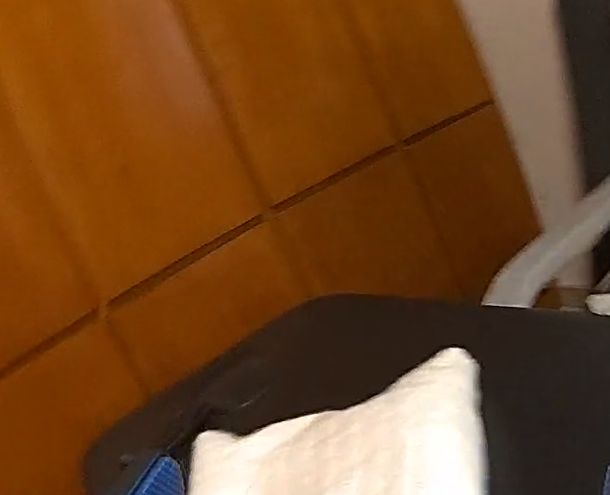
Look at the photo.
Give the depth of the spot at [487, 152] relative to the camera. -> ~154.4 centimetres
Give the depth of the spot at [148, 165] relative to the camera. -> ~110.8 centimetres
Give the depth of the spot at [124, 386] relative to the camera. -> ~107.7 centimetres
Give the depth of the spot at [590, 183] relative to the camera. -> ~116.0 centimetres
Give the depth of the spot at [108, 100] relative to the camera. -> ~106.5 centimetres
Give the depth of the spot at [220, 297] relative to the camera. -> ~117.2 centimetres
